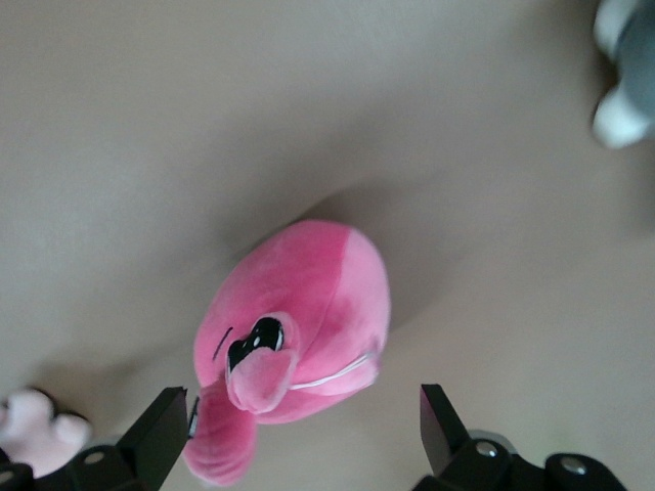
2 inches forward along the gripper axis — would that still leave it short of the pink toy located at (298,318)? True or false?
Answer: true
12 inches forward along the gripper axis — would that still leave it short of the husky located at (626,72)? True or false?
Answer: false
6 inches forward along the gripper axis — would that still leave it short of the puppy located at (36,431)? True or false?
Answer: true
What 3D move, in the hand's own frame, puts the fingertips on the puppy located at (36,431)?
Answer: left: 0.313 meters, down: 0.176 meters, forward: 0.257 meters
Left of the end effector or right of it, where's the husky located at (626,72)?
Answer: right
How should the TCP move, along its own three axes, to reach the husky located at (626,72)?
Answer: right: 0.222 meters, up: 0.169 meters, forward: 0.132 meters
